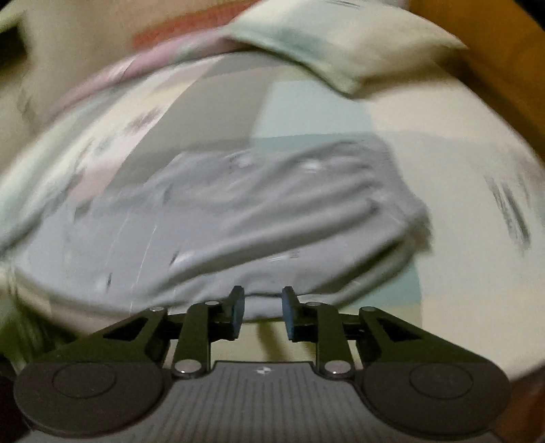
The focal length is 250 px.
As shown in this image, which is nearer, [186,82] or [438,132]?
[438,132]

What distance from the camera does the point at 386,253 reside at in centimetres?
18.2

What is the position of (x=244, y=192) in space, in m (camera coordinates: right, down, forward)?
(-0.023, -0.045, 0.272)

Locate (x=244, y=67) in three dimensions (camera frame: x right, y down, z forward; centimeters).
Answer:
(-6.2, -46.4, 60.0)

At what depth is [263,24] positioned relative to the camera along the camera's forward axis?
1.841 feet

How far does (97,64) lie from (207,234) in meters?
2.89

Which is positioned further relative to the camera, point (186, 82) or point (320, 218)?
point (186, 82)

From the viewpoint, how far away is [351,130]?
319 millimetres

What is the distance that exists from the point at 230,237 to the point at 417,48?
0.53 m

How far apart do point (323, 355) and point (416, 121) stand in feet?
1.29

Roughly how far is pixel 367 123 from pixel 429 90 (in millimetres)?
240

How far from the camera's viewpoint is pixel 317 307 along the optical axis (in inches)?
3.94

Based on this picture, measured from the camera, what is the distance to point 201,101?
0.49m

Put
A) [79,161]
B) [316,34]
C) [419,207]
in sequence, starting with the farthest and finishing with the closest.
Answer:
[79,161] → [316,34] → [419,207]

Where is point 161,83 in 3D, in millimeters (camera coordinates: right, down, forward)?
(-355, -508, 699)

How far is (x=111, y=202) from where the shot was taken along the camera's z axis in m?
0.32

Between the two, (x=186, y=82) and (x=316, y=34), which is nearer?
(x=316, y=34)

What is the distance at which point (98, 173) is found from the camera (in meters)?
0.40

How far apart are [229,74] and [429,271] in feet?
2.14

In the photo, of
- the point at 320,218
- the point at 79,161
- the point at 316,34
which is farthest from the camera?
the point at 79,161

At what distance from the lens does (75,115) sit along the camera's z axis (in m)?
0.87

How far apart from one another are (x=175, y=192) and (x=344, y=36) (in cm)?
42.3

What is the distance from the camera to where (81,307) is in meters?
0.22
